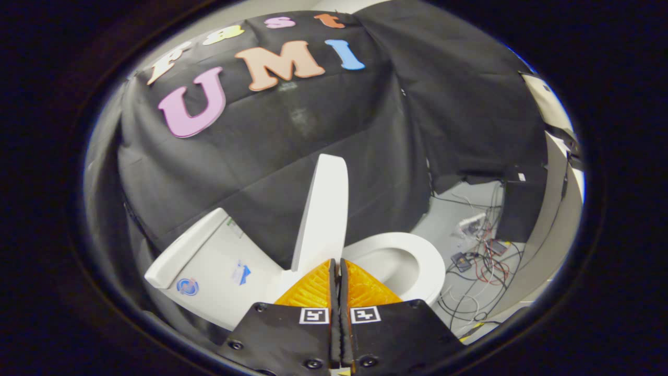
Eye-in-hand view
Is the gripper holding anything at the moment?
Nothing that can be seen
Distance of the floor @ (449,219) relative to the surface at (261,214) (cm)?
Approximately 102.0 centimeters.
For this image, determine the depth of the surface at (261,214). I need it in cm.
Approximately 61.6 centimeters.
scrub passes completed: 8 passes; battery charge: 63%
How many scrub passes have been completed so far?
8 scrub passes have been completed.
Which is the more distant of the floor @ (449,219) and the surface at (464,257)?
The floor @ (449,219).
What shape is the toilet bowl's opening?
Roughly oval
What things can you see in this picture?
A white toilet, black curtains, colourful letters, tangled cables on the floor and a gripper with two fingers.
